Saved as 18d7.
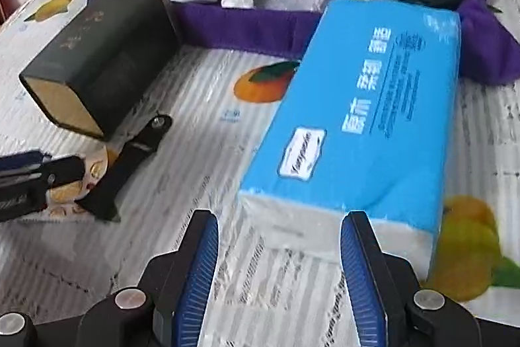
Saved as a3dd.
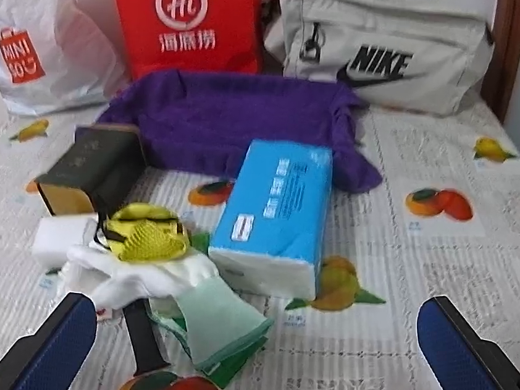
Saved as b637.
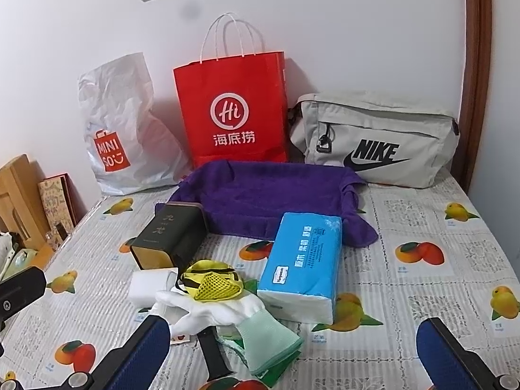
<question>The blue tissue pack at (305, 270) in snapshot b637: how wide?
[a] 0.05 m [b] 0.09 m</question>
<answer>[b]</answer>
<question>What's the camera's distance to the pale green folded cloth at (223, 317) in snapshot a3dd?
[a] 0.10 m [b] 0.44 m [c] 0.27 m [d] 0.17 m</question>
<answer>[c]</answer>
